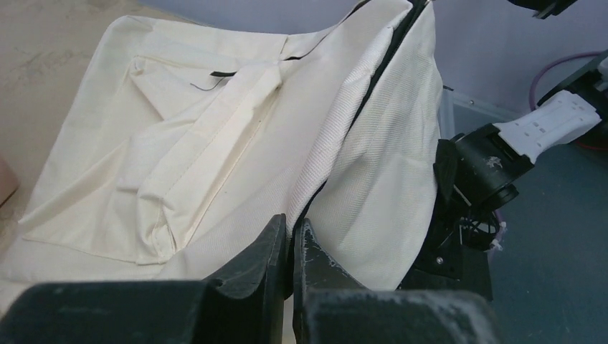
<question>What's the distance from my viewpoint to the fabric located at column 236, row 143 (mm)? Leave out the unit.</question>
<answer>306</answer>
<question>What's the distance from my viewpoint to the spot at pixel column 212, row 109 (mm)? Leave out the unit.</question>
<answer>318</answer>
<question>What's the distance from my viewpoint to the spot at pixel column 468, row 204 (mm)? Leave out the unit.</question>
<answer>344</answer>
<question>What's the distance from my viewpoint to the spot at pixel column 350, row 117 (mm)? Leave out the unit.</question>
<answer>147</answer>
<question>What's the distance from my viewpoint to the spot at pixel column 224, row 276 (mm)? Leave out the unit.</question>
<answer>79</answer>
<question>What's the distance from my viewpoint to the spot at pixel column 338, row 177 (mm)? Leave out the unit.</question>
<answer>154</answer>
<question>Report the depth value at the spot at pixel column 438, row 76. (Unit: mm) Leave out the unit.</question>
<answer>225</answer>
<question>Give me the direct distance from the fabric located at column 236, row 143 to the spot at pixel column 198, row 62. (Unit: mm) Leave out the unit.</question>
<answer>150</answer>
